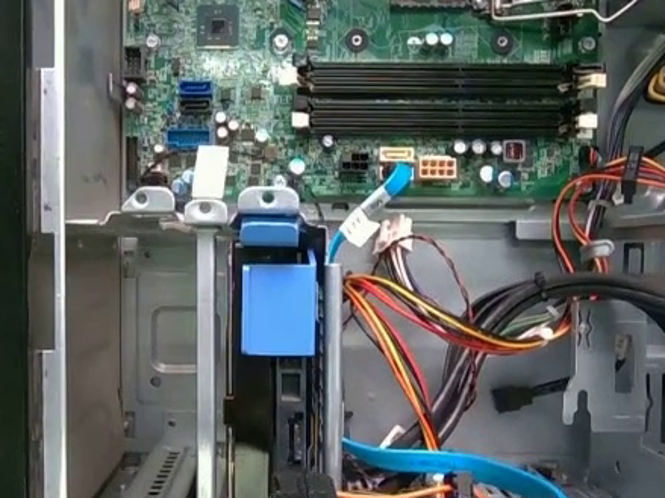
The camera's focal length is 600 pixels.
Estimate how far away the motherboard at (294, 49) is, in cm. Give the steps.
Physical size ≈ 24.2 cm
Edges: (124, 49), (597, 49)
Size in the image = 597 − 124 = 473 px
Depth = focal length × physical size / size in the image = 600 × 24.2 / 473 = 30.7 cm
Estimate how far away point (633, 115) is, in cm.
31.7
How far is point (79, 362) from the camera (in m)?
0.251
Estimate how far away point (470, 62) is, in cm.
30.8
